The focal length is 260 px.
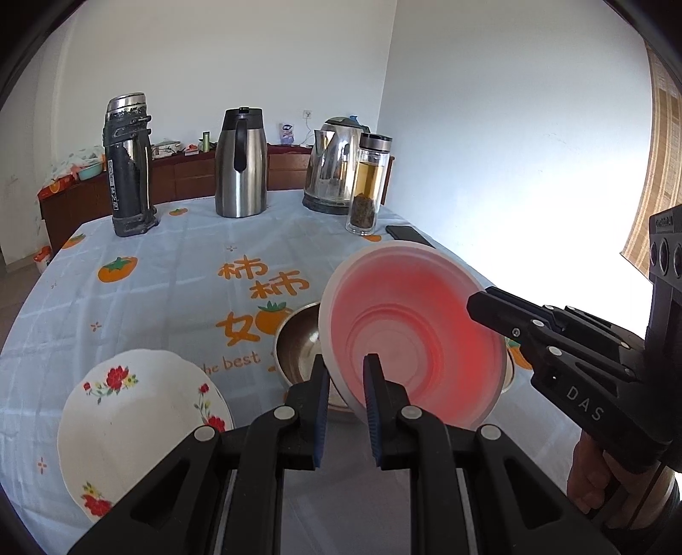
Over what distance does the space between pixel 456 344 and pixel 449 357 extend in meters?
0.010

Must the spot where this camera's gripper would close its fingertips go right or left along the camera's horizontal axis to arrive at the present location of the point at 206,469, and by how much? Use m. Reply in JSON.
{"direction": "left", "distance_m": 0.036}

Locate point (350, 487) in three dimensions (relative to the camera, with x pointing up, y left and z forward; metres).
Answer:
(-0.158, -0.005, 0.171)

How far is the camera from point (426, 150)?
74.74 inches

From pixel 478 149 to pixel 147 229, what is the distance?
1.865 metres

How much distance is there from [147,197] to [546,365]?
67.3 cm

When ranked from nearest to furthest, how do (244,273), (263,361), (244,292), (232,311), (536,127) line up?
(263,361) < (232,311) < (244,292) < (244,273) < (536,127)

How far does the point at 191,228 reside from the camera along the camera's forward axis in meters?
0.492

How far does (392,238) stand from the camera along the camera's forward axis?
0.567 meters

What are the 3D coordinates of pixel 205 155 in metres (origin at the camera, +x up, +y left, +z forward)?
(1.129, 1.131, 1.697)

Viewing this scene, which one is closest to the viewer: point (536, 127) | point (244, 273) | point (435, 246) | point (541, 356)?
point (541, 356)

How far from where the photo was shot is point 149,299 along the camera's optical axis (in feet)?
0.999

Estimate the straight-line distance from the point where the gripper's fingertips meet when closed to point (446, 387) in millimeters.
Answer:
79

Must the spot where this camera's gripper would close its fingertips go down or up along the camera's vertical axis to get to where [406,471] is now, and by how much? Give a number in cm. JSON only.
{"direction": "down", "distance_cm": 12.0}

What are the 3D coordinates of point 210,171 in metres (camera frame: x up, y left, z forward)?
(1.009, 1.103, 1.786)

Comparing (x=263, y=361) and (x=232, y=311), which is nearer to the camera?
(x=263, y=361)

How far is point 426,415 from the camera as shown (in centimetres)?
7.6

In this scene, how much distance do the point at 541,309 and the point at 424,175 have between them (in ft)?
7.202

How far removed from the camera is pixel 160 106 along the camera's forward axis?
1481mm

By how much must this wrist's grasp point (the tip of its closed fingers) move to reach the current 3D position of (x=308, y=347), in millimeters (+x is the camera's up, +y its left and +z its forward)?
(-16, 33, 114)

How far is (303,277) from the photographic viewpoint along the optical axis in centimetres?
39.5

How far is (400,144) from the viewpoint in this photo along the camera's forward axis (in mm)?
2184

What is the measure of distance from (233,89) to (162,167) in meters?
0.977

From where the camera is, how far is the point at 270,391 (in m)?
0.237

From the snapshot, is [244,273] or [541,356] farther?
[244,273]

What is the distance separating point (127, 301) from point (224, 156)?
1.217ft

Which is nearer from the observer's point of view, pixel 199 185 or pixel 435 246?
pixel 435 246
